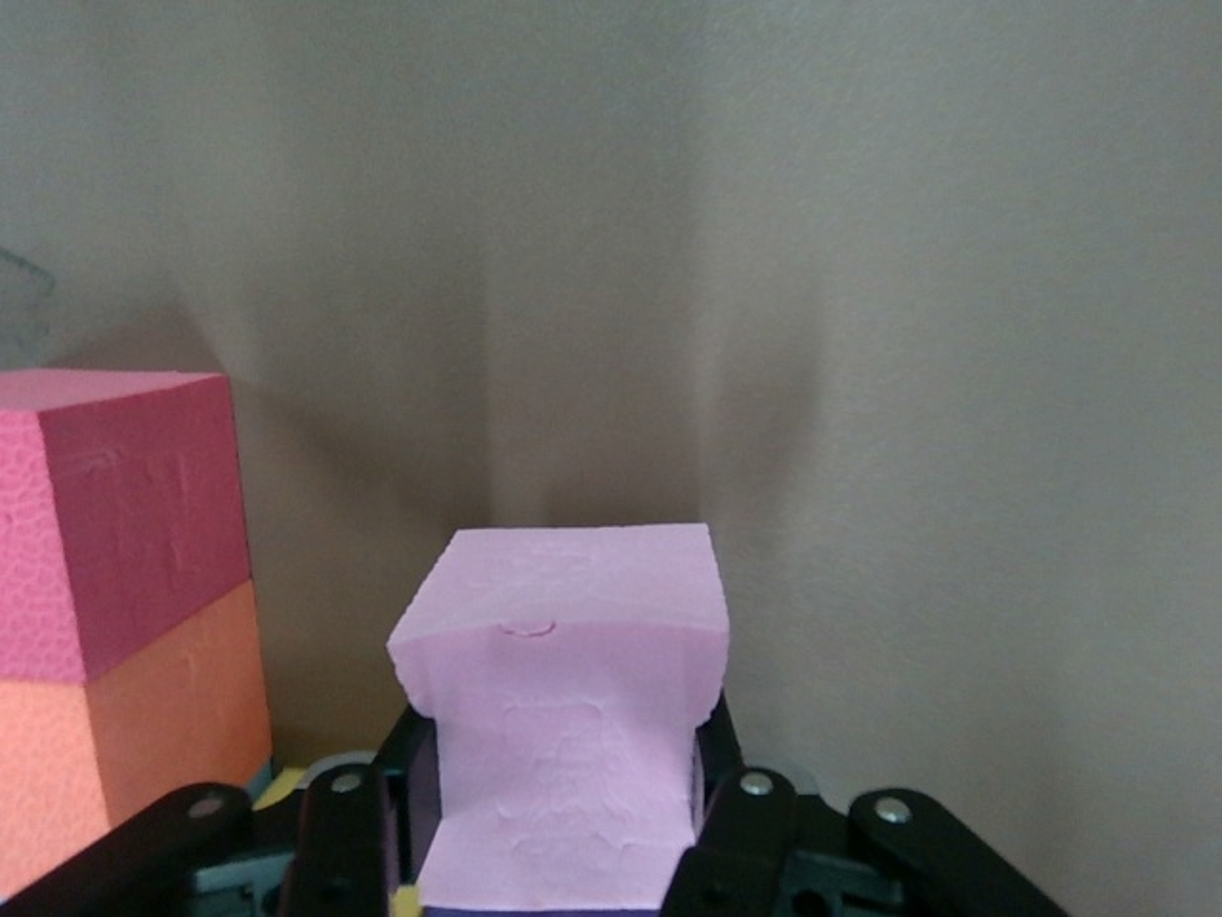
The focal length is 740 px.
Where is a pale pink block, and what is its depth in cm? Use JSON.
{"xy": [562, 650], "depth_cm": 13.1}
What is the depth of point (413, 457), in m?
0.201
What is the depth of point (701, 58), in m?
0.170
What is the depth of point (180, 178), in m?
0.190
